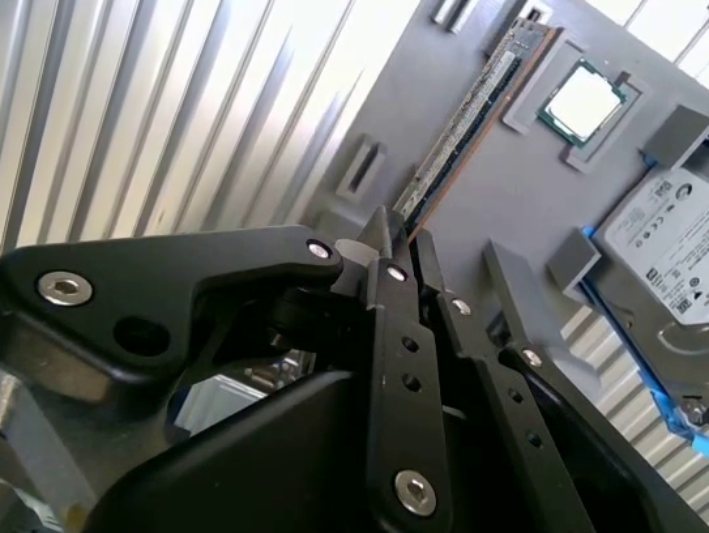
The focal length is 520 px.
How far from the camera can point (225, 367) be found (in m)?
0.10

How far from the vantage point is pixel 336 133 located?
320 mm

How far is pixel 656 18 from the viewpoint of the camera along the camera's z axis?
0.28 metres

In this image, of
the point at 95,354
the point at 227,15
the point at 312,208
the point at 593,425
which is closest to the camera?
the point at 95,354

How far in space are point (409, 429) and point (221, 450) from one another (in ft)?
0.08

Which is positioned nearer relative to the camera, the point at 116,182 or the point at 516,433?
the point at 516,433

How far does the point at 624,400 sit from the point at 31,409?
0.44m

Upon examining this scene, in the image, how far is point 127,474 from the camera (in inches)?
2.31

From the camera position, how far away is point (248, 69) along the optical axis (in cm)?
30.6

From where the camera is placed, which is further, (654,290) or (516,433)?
(654,290)

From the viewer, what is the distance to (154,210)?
0.35 m

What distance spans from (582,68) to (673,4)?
0.204 ft

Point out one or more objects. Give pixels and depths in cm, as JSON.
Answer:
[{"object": "silver hard drive", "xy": [690, 251], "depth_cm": 25.5}, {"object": "square processor", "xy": [582, 102], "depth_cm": 28.8}, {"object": "ram", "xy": [465, 115], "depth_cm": 14.3}, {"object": "gray holder", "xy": [508, 205], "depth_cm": 33.2}]

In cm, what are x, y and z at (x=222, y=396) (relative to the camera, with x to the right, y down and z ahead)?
(-8.5, 8.4, 33.7)

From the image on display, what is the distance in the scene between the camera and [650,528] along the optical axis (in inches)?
3.08

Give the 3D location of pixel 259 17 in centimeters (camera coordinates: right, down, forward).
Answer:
(-5.4, -14.2, 29.2)

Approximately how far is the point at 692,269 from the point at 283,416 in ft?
0.82

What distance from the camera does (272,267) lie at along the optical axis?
9.4cm
